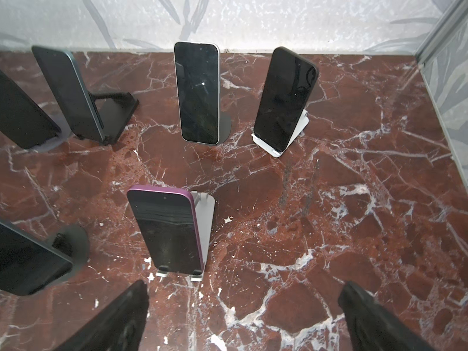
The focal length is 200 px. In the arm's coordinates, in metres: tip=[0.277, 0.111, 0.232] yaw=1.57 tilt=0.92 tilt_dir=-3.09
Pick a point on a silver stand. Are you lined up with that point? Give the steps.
Silver stand: at (205, 217)
Going straight down, the gripper lands at: (250, 283)
Gap right in the picture ≈ -0.071 m
Gap up in the picture ≈ 0.092 m
Picture right, in the arm's axes = (cos(yaw), sin(yaw)) = (cos(1.57), sin(1.57)) = (0.001, 1.000)
Picture up, in the arm's axes = (-sin(yaw), cos(yaw)) = (-1.000, 0.001)
Move = gap right × picture right + gap up × picture up = -0.071 × (0.001, 1.000) + 0.092 × (-1.000, 0.001) = (-0.092, -0.071) m
New position = tip + move = (0.277, 0.111) + (-0.092, -0.071) = (0.185, 0.040) m
Distance to move = √((-0.092)² + (-0.071)²) = 0.116 m
Lined up (within 0.02 m)? 0.116 ≥ 0.02, so no
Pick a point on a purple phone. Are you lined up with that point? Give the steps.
Purple phone: at (165, 231)
Going straight down, the gripper lands at: (250, 283)
Gap right in the picture ≈ -0.097 m
Gap up in the picture ≈ 0.054 m
Picture right, in the arm's axes = (cos(yaw), sin(yaw)) = (cos(1.57), sin(1.57)) = (0.001, 1.000)
Picture up, in the arm's axes = (-sin(yaw), cos(yaw)) = (-1.000, 0.001)
Move = gap right × picture right + gap up × picture up = -0.097 × (0.001, 1.000) + 0.054 × (-1.000, 0.001) = (-0.054, -0.097) m
New position = tip + move = (0.277, 0.111) + (-0.054, -0.097) = (0.223, 0.014) m
Distance to move = √((-0.054)² + (-0.097)²) = 0.111 m
Lined up (within 0.02 m)? 0.111 ≥ 0.02, so no
